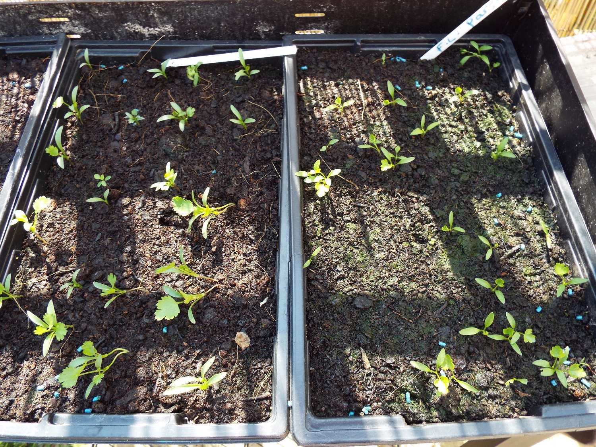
### Relative to pixel (589, 250), how far back does pixel (107, 119) sit?
7.6 centimeters

### What's the range from the camera to the flat-leaf parsley seedling located at (88, 367)?
36.1 centimeters

### what's the real distance the white plastic stake located at (234, 56) to the flat-leaf parsley seedling located at (88, 367)
31.6 centimeters

### How far off is the white plastic stake located at (234, 56) from whoever took this picture?
46.7 centimeters

### What is the direct line distance between pixel (532, 233) and pixel (465, 242)?
6.2 centimeters

### Does the gap between the lens and pixel (532, 233) exceed 20 centimeters? (Y/N)
Y

### Can you measure pixel (589, 250) to pixel (107, 119)?
45.4 centimeters

